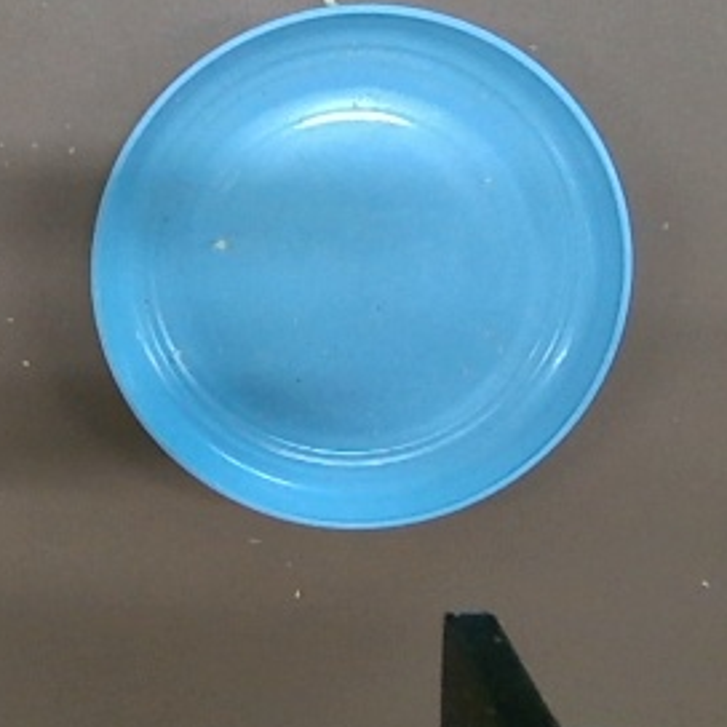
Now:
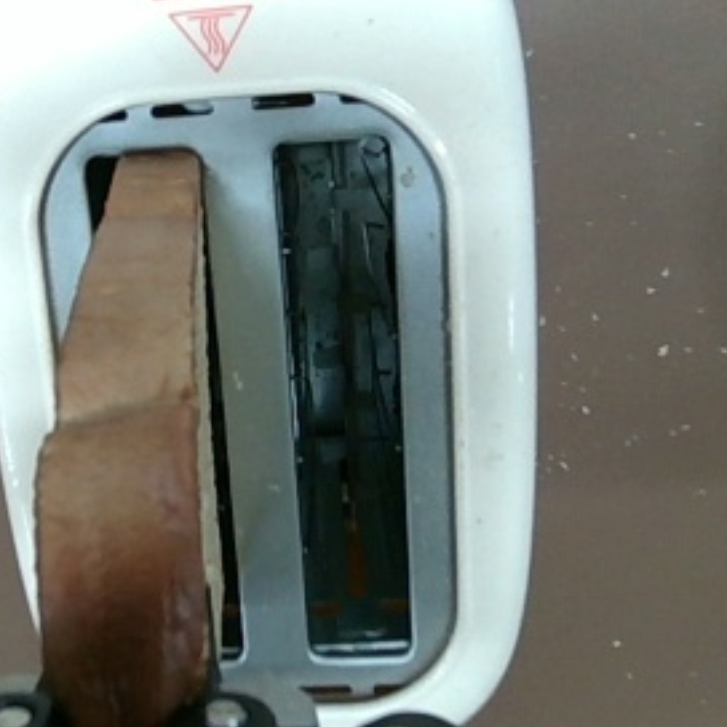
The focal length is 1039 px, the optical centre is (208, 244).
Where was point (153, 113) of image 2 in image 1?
out of view
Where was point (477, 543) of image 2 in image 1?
out of view
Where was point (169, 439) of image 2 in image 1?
out of view
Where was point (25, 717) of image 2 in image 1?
on the gripper
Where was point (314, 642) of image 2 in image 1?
out of view
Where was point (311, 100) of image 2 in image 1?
out of view
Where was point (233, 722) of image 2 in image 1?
on the gripper
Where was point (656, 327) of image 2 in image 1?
out of view
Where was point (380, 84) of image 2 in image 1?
out of view
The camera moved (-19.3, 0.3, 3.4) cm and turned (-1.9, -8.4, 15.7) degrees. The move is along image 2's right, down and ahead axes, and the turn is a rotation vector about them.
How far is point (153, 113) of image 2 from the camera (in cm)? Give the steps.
Same point in image 1: out of view, so can't triangulate
Depth by eye ≈ 22.4 cm
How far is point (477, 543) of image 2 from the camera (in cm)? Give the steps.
Same point in image 1: out of view, so can't triangulate
Depth by eye ≈ 23.8 cm
